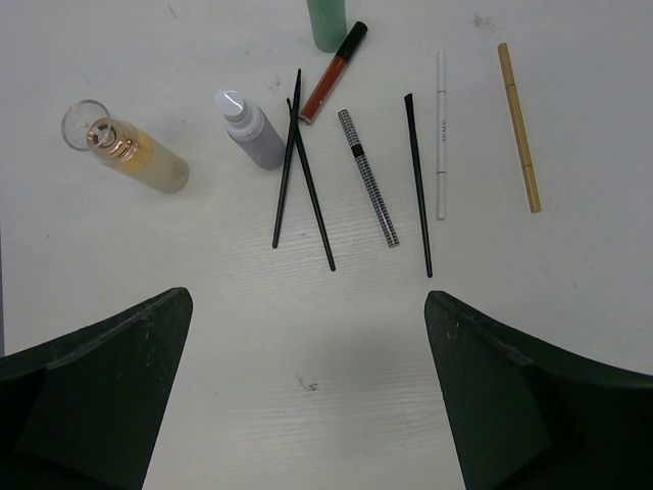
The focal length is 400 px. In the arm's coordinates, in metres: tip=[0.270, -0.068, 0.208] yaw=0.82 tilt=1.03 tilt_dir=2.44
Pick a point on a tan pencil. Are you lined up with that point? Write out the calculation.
Tan pencil: pixel (504, 56)
Spot straight below the gripper: (333, 303)
Gap right in the image ≈ 0.150 m
Gap up in the image ≈ 0.215 m
Image right, in the arm's axes = (cos(yaw), sin(yaw)) = (cos(0.82), sin(0.82)) = (0.682, 0.731)
Image up, in the arm's axes = (-sin(yaw), cos(yaw)) = (-0.731, 0.682)
Move = gap right × image right + gap up × image up = 0.150 × (0.682, 0.731) + 0.215 × (-0.731, 0.682) = (-0.055, 0.256) m
New position = tip + move = (0.270, -0.068) + (-0.055, 0.256) = (0.215, 0.188) m
Length of the move = √((-0.055)² + 0.256²) = 0.262 m
Lined up (within 0.02 m)? 0.262 ≥ 0.02, so no
